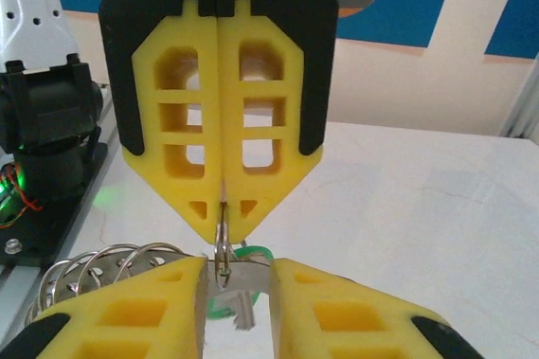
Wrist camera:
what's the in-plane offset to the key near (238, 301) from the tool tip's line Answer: 0 mm left / 20 mm down
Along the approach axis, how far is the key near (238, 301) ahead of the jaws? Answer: 8 mm
